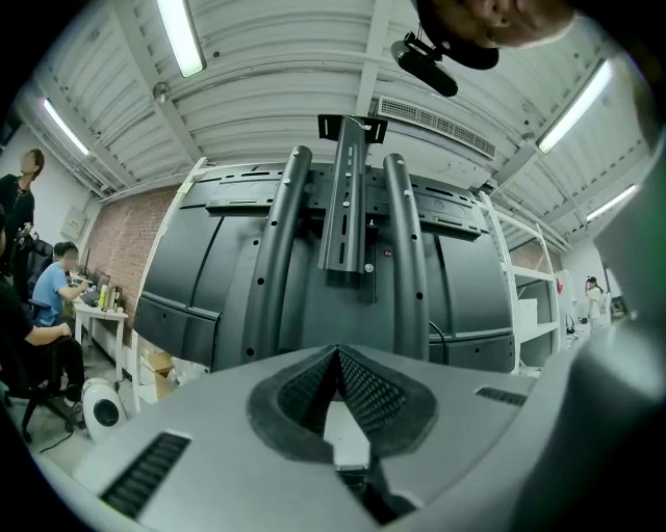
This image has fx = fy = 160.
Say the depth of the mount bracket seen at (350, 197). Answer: approx. 29.7 centimeters
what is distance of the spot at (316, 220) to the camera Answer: approx. 30.9 centimeters
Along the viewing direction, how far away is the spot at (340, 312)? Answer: approx. 27.1 centimeters
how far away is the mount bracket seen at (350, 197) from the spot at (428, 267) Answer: approx. 24.0 centimeters
